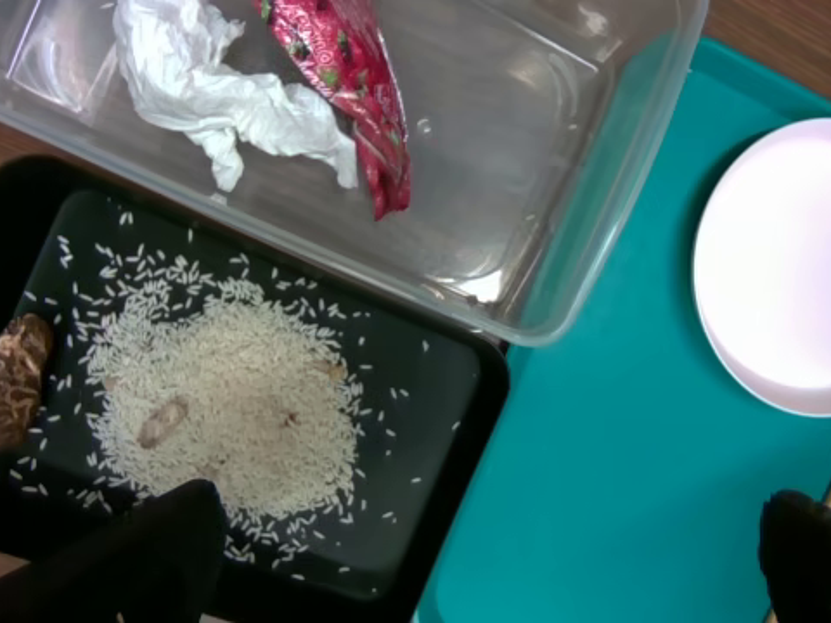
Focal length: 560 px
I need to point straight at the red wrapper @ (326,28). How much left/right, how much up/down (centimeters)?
8.6 cm to the left; 7.7 cm up
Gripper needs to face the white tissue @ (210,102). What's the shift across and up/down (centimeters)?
13.9 cm to the left; 4.5 cm up
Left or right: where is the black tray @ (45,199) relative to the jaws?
left
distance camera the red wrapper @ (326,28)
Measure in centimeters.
28.1 cm
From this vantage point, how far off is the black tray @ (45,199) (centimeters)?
29.1 cm
